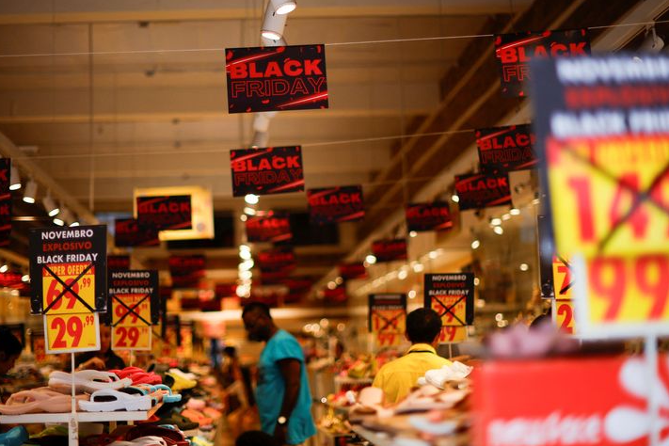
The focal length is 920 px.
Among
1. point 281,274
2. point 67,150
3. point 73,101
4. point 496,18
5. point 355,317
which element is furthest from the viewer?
point 355,317

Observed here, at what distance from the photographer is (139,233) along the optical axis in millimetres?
16238

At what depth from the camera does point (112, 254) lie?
2115cm

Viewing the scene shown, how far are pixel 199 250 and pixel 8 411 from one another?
2503cm

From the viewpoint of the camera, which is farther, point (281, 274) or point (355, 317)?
point (355, 317)

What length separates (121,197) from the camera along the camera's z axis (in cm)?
2105

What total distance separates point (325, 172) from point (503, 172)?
1079 cm

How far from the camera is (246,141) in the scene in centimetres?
1815

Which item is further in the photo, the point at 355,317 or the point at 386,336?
the point at 355,317

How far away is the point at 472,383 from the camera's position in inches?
153

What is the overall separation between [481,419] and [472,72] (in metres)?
11.4

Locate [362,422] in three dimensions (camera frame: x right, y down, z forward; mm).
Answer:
(101, 714, 3280)

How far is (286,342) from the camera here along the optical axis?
741 cm

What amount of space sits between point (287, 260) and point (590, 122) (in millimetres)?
20557

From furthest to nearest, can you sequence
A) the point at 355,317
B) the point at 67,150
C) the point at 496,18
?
the point at 355,317 → the point at 67,150 → the point at 496,18

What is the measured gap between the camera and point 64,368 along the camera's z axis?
9465 mm

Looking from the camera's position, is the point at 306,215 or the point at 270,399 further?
the point at 306,215

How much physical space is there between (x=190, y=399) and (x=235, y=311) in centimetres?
3499

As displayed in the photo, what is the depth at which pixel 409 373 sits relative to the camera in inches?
202

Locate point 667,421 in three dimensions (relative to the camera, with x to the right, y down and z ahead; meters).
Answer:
(0.98, 0.58, 2.70)

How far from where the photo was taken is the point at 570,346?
261 cm

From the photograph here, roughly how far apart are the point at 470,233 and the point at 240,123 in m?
4.69

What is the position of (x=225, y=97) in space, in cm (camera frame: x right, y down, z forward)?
(-179, -206, 1503)
